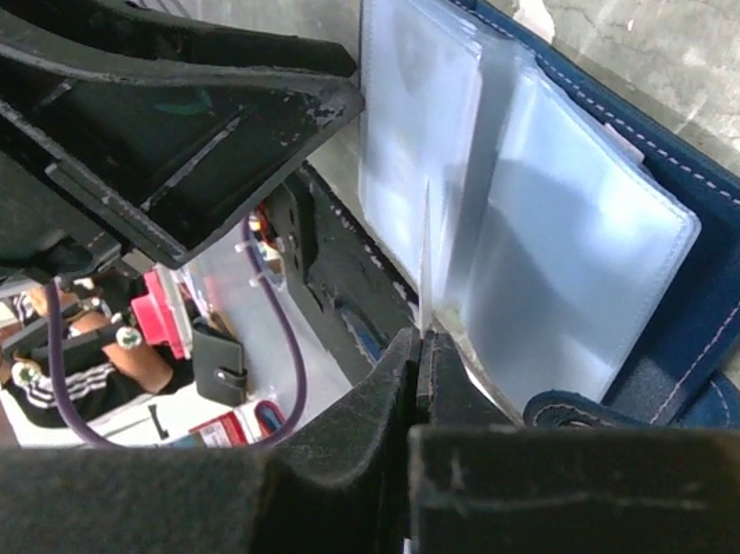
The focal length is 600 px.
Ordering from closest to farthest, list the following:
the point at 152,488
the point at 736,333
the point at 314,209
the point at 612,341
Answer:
the point at 152,488 → the point at 736,333 → the point at 612,341 → the point at 314,209

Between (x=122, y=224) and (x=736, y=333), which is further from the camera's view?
(x=122, y=224)

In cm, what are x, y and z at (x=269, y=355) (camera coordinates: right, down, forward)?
(-9.8, 7.8, 61.7)

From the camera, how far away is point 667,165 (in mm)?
114

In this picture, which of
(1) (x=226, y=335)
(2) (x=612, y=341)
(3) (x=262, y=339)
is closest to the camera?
(2) (x=612, y=341)

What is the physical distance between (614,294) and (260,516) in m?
0.112

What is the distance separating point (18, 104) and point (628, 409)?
0.189 m

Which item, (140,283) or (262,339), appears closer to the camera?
(262,339)

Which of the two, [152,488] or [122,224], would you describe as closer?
[152,488]

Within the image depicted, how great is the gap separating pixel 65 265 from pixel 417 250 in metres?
0.139

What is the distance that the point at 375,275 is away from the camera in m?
0.290

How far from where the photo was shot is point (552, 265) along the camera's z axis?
14.6 centimetres

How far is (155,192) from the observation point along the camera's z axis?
20.7cm

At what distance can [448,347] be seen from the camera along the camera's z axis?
5.02 inches

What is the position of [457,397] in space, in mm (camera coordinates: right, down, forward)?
(14, 20, 97)

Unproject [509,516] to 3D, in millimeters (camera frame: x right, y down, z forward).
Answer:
(7, 12, 30)

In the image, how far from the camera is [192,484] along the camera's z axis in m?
0.034

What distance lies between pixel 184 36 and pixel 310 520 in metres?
0.217

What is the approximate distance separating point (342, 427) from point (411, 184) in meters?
0.120

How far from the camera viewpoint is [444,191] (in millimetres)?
175

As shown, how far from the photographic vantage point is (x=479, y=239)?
177mm

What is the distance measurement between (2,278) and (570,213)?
8.18 inches

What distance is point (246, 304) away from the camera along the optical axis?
62.8 centimetres
